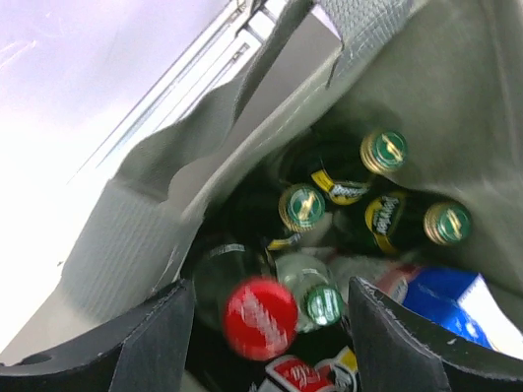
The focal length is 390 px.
Towing the green cap at (x=324, y=300) and the red cap at (x=260, y=312) away from the lens together, is the red cap at (x=260, y=312) the trailing one?
Answer:
Yes.
Using the usual image convention with the origin at the top-left corner, which has a smaller row index: the green bottle at (x=396, y=222) or the green cap at (x=324, y=300)?
Answer:
The green bottle.
Relative to the green cap at (x=324, y=300), does the red cap at (x=260, y=312) belong to the foreground or the background of the shot?
Answer:
The foreground.
For a loop over y counting up from 0 in top-left-origin pixel coordinates, which is reached first, the green bottle at (x=396, y=222) or the red cap at (x=260, y=312)?
Answer:
The green bottle.
